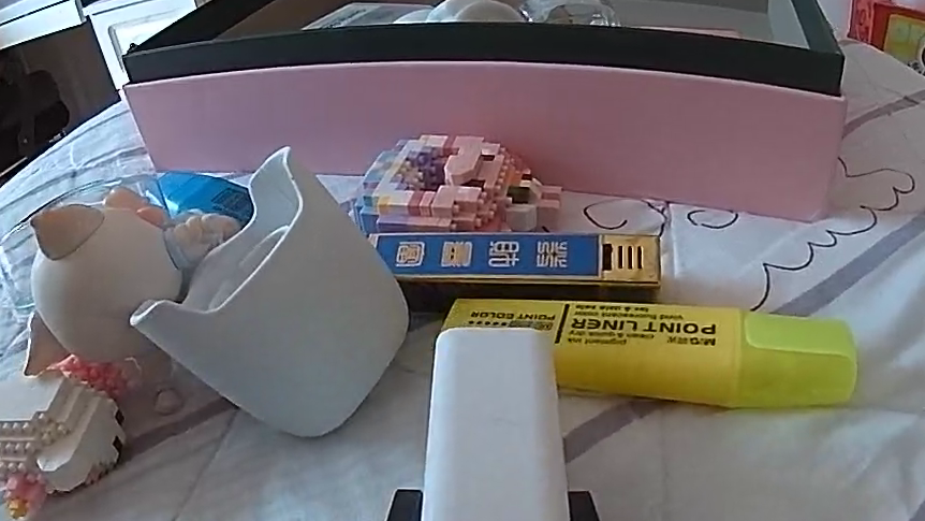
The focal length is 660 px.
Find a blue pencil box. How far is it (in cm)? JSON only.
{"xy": [512, 258], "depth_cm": 17.2}
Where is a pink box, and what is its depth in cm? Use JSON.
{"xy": [480, 129], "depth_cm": 21.6}
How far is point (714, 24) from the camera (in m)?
0.33
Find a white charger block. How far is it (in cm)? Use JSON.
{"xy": [496, 430], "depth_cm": 10.8}
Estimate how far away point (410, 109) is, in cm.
21.7
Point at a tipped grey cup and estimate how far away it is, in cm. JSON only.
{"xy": [297, 312], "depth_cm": 13.9}
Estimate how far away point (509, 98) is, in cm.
20.4
